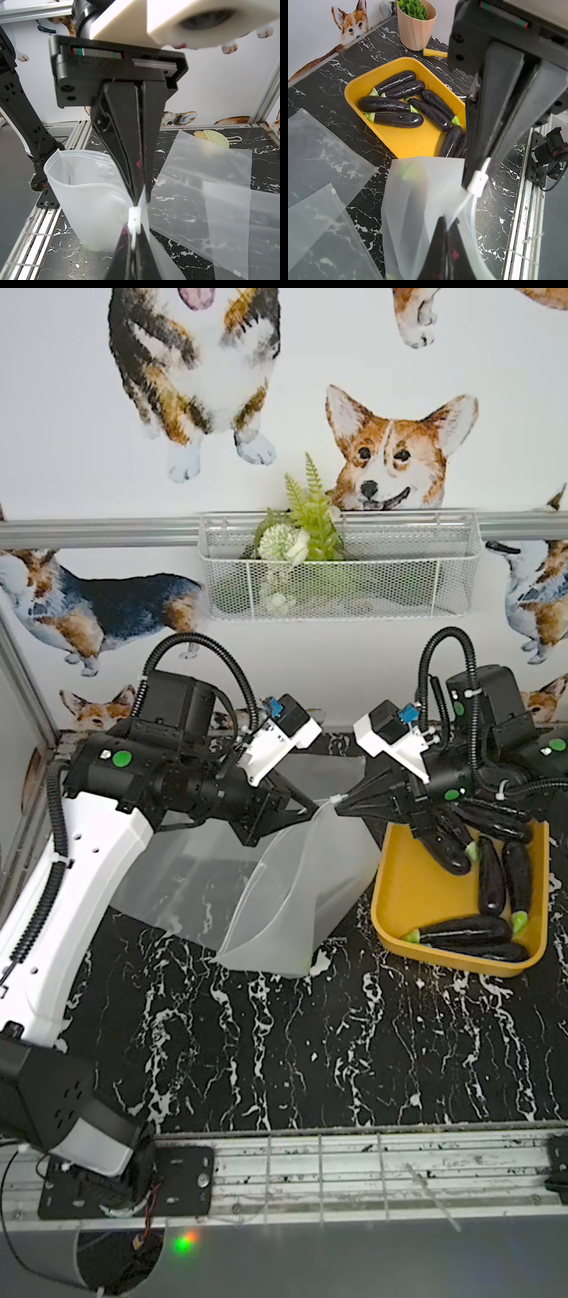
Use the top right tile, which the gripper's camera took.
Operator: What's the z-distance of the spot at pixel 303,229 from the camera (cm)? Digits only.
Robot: 34.4
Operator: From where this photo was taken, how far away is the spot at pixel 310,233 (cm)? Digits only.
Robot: 34.3
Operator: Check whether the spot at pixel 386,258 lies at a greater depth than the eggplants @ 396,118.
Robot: no
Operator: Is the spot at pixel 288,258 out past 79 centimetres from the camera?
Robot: no
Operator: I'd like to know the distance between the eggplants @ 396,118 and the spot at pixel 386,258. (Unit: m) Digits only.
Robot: 0.296
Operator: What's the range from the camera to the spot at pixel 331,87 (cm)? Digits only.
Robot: 48.5
